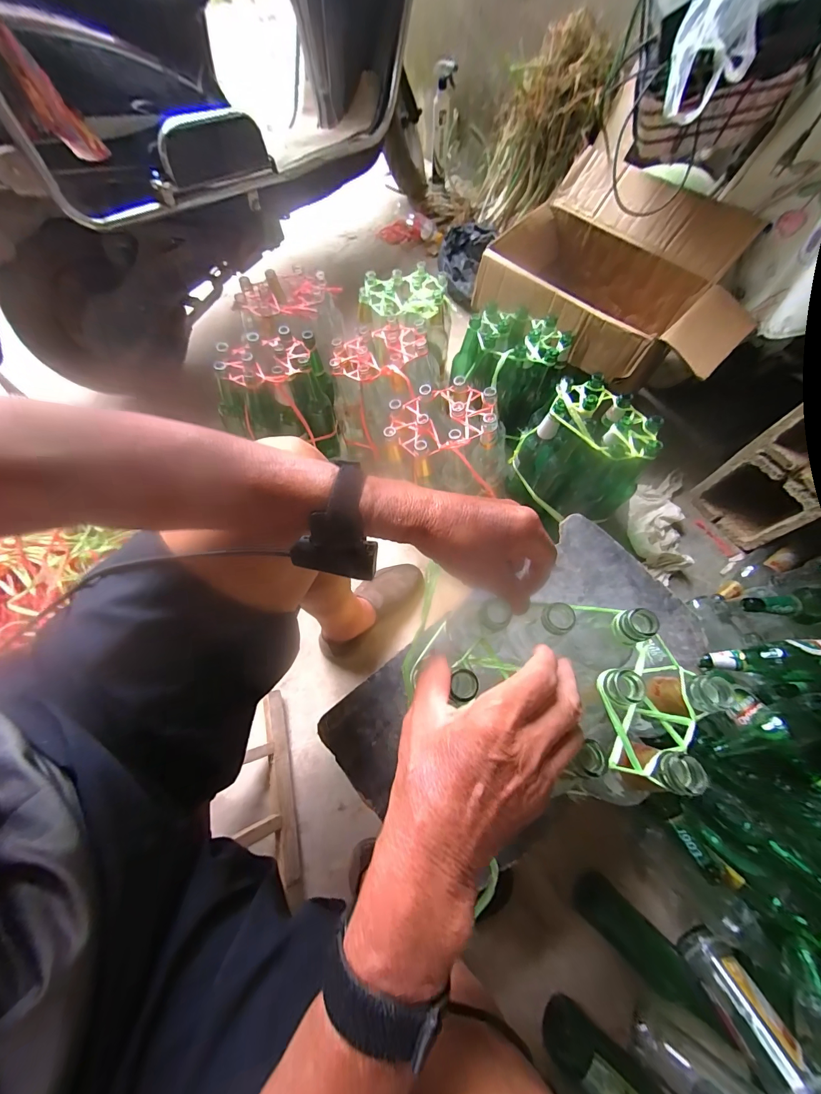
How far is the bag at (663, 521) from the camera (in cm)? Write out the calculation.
Edge pixels: (650, 483), (665, 583)
True size ≈ 24.1 cm
Apparent size = √((665 − 650)² + (583 − 483)²) = 101 px
Focal length ≈ 360 px
Distance = focal length × true size ÷ apparent size = 360 × 24.1 ÷ 101 = 85.9 cm
